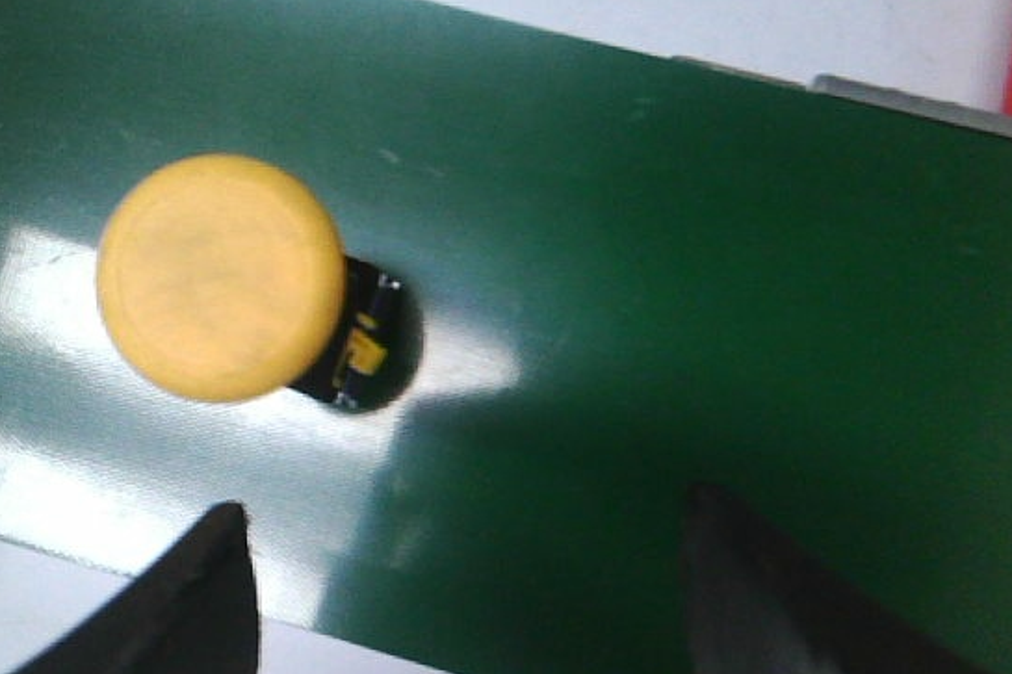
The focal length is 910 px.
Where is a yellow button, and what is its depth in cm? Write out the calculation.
Location: (223, 253)
Endpoints: (97, 277), (344, 277)
Apparent size = 344 - 97 = 247 px
Actual size ~ 3.5 cm
Depth = focal length * actual size / apparent size = 910 * 3.5 / 247 = 12.9 cm
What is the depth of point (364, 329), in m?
0.175
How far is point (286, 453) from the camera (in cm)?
20.8
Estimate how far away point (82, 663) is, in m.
0.078
